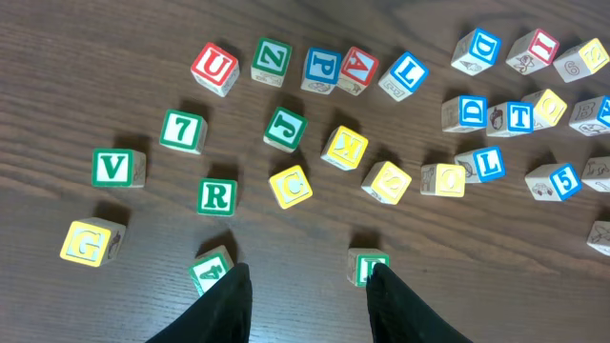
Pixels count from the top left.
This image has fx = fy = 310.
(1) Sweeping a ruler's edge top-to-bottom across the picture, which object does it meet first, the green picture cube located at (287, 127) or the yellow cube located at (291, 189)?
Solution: The green picture cube.
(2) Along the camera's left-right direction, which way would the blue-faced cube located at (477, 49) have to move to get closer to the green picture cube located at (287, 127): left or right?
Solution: Left.
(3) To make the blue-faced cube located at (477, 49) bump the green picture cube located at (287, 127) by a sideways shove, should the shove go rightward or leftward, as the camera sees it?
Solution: Leftward.
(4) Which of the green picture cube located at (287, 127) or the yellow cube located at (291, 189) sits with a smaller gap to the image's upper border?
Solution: The green picture cube.
